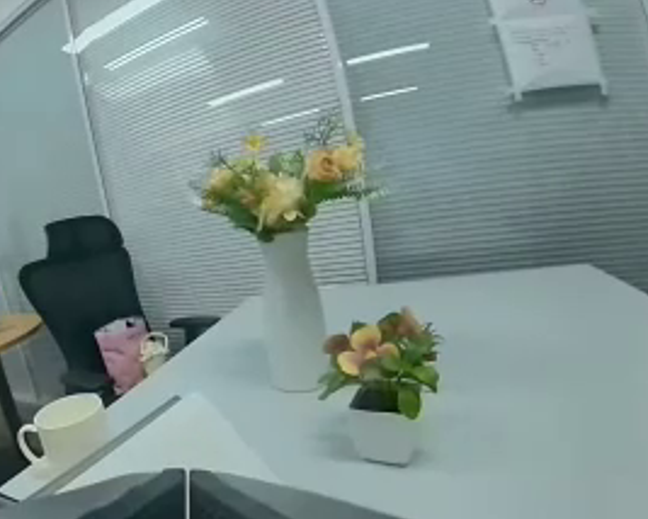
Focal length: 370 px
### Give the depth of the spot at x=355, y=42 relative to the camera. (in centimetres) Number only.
118.6

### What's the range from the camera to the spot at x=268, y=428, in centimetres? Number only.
43.6

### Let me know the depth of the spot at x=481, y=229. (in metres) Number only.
1.231

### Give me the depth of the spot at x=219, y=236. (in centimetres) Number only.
136.8

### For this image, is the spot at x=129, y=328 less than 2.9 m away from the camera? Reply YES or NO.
YES

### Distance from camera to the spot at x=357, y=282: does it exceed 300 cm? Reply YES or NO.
NO

